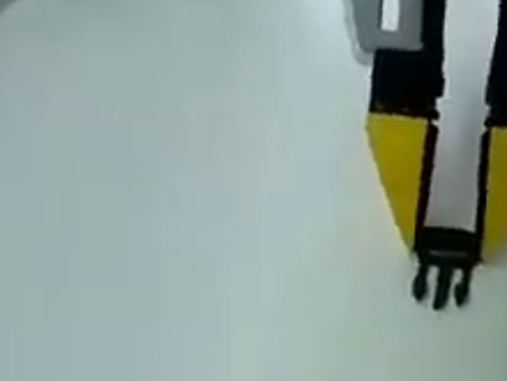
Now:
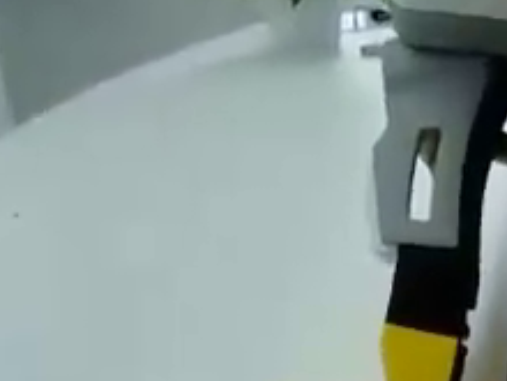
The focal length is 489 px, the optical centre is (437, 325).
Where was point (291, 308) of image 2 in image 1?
[229, 244]
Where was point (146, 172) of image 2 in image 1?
[46, 111]
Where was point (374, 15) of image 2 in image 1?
out of view
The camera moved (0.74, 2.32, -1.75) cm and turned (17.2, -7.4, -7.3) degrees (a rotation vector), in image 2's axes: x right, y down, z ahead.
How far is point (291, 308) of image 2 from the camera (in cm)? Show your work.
Same point in image 1: (229, 244)
Lens distortion: too large to triangulate
Depth by eye ≈ 21.1 cm
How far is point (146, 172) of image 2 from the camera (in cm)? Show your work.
Same point in image 1: (46, 111)
Lens distortion: too large to triangulate
Depth by eye ≈ 34.9 cm
